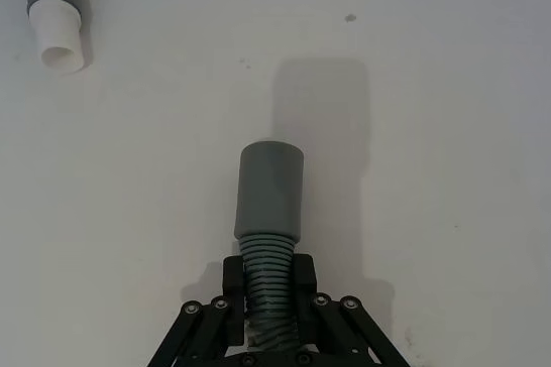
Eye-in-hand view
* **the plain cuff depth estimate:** 0.175 m.
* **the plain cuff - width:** 0.028 m.
